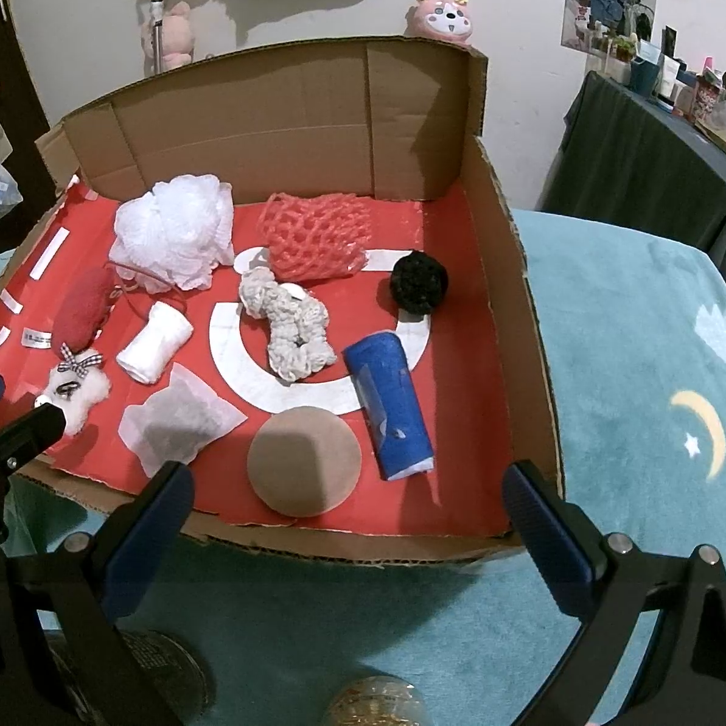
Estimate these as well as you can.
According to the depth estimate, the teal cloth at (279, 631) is 134 millimetres from the camera.
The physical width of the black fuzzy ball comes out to 33 millimetres.
